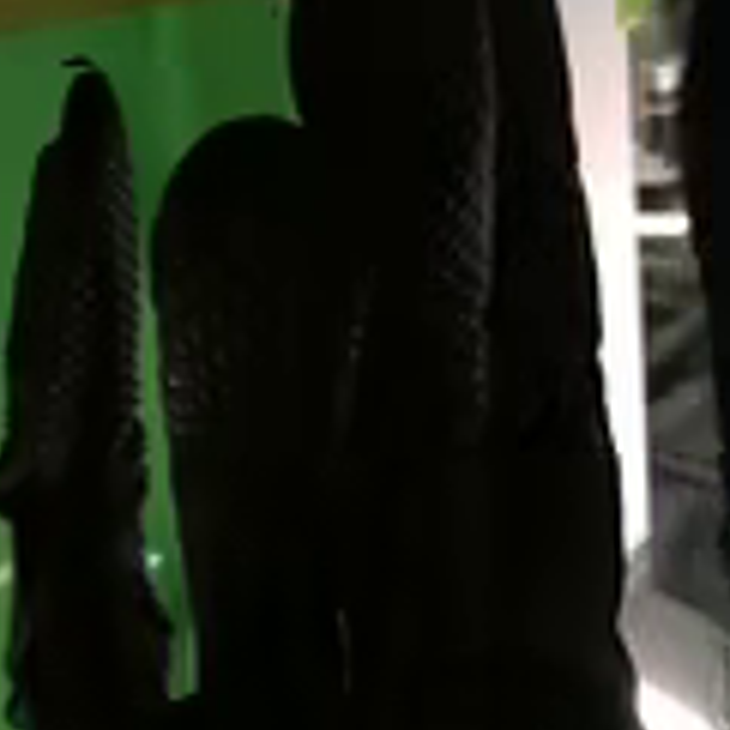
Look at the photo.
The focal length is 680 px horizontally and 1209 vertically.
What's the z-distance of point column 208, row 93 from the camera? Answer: Measured from the camera, point column 208, row 93 is 1.365 m away.
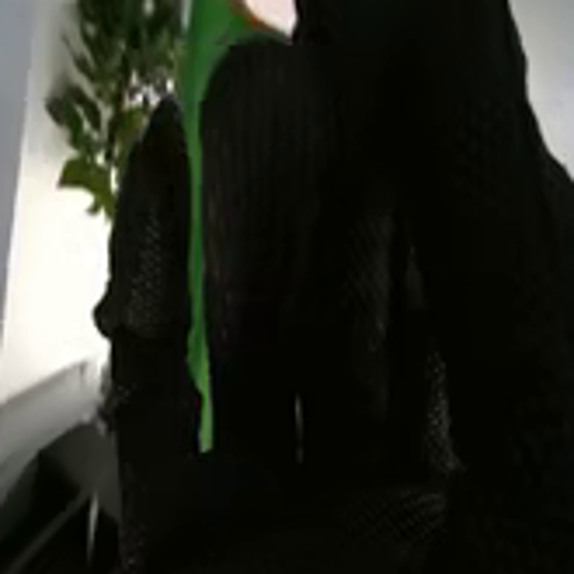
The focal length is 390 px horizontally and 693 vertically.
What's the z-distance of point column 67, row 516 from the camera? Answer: Measured from the camera, point column 67, row 516 is 2.668 m away.
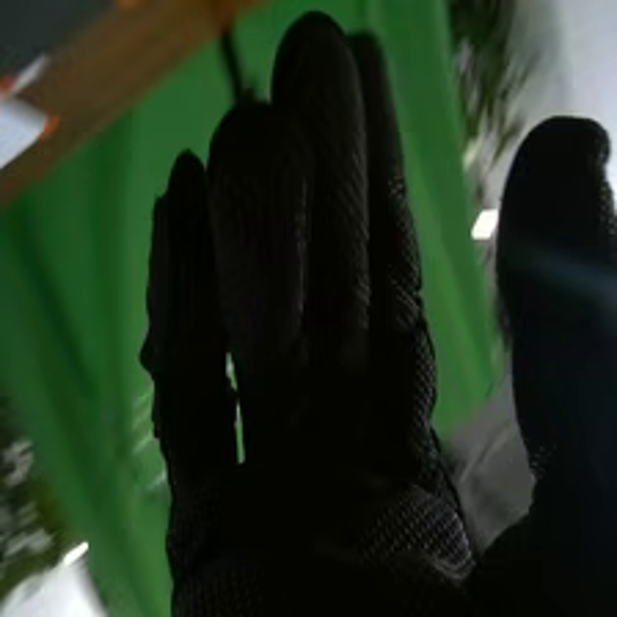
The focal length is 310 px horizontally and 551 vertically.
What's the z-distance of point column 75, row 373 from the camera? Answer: Measured from the camera, point column 75, row 373 is 1.202 m away.
